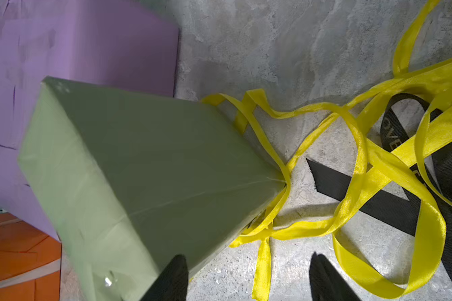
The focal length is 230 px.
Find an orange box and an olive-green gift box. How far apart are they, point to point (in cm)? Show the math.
Orange box: at (1, 267), depth: about 36.0 cm
Olive-green gift box: at (141, 175), depth: about 13.0 cm
Difference across the image: about 36.8 cm
Depth difference = 36.0 - 13.0 = 23.0 cm
Distance = sqrt(difference across the image^2 + depth difference^2) = sqrt(36.8^2 + 23.0^2) = 43.4 cm
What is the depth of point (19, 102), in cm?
23.6
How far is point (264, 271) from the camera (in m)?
0.254
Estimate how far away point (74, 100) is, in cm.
13.5
